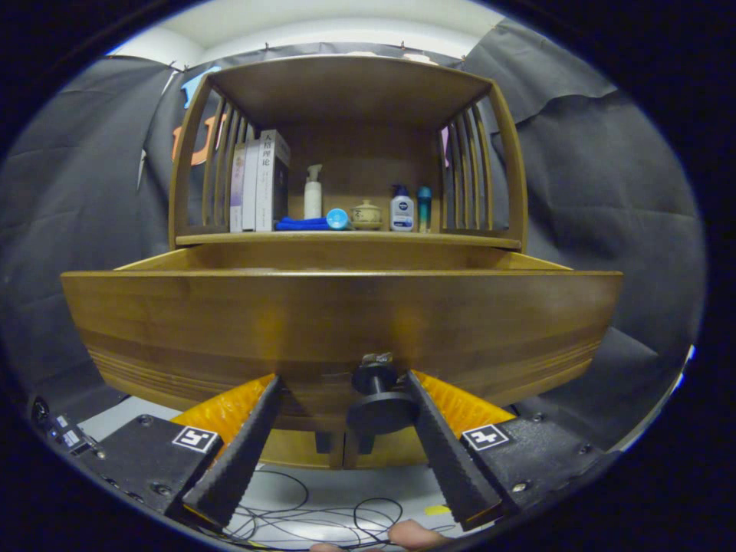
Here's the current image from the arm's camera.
**Tell me which of the drawer at x=337, y=322 and the blue cloth at x=303, y=224 sits nearer to the lens. Tell me briefly.**
It looks like the drawer is nearer.

**farther from camera: pixel x=496, y=304 or the cabinet at x=349, y=153? Tell me briefly.**
The farther one is the cabinet at x=349, y=153.

**What distance separates the small lidded jar at x=367, y=215 from the camera? (in inches) Tell me briefly.**
Maybe 22.3 inches.

**From this vantage point, how far off is the pump bottle at x=313, y=193? (in inches) Tell me briefly.**
Around 22.5 inches.

**depth of pixel x=429, y=103
(in inches) Tell me briefly.**
Pixel x=429, y=103 sits about 17.0 inches away.

**From where this photo was taken, how far away is pixel x=249, y=211? (in inches) Tell me briefly.**
I'd say 18.1 inches.

